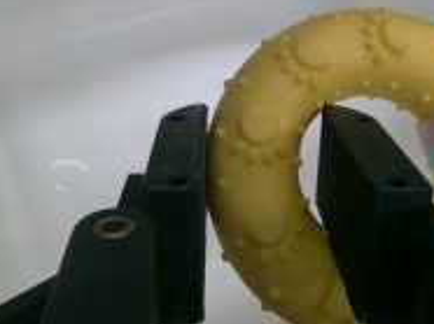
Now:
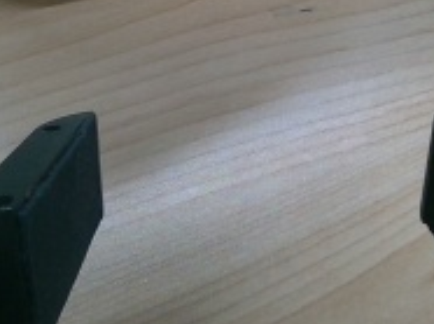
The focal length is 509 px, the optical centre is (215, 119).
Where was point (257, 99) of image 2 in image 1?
out of view
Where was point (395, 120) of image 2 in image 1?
out of view
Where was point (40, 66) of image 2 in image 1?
out of view
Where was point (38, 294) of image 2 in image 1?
on the gripper
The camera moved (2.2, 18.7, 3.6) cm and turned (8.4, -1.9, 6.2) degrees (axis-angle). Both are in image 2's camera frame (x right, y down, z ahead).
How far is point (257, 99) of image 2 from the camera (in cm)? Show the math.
Match in image 1: out of view, so can't triangulate
Estimated depth ≈ 17.5 cm
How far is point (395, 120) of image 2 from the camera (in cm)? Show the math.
Match in image 1: out of view, so can't triangulate
Estimated depth ≈ 18.0 cm
